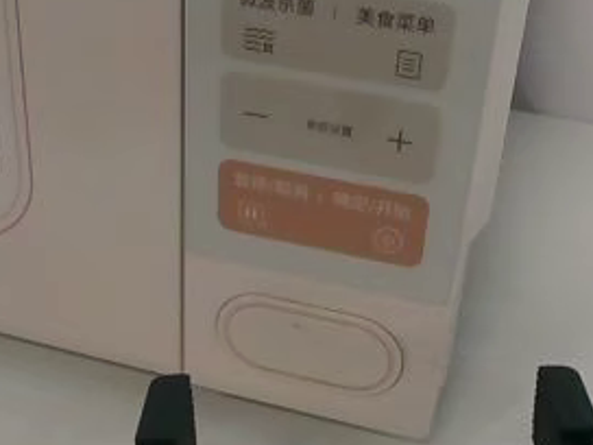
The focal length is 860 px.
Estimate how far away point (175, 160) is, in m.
0.24
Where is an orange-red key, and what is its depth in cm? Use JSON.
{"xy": [321, 212], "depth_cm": 23.1}
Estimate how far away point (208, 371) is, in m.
0.27
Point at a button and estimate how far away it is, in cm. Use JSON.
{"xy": [315, 343], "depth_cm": 25.1}
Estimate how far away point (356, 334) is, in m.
0.25
